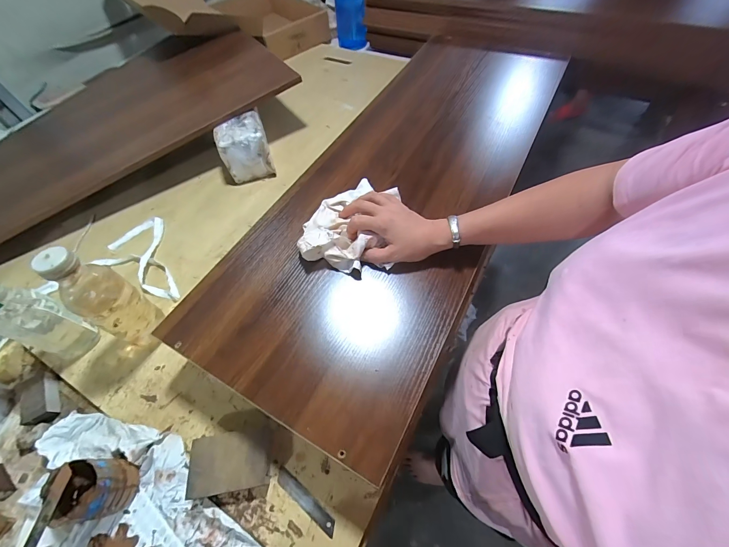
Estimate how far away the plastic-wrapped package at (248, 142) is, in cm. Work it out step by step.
Edges: (233, 117), (254, 180)
True span ≈ 15.4 cm
Span in pixels = √((254 − 233)² + (180 − 117)²) = 66 px
Focal length ≈ 310 px
Distance from the camera = focal length × true span ÷ span in pixels = 310 × 15.4 ÷ 66 = 72.3 cm
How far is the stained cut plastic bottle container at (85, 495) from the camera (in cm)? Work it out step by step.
Edges: (42, 495), (139, 483)
True span ≈ 12.5 cm
Span in pixels = √((139 − 42)² + (495 − 483)²) = 98 px
Distance from the camera = focal length × true span ÷ span in pixels = 310 × 12.5 ÷ 98 = 39.5 cm
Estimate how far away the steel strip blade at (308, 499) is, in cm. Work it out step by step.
Edges: (278, 472), (334, 531)
True span ≈ 10.5 cm
Span in pixels = √((334 − 278)² + (531 − 472)²) = 81 px
Distance from the camera = focal length × true span ÷ span in pixels = 310 × 10.5 ÷ 81 = 40.2 cm
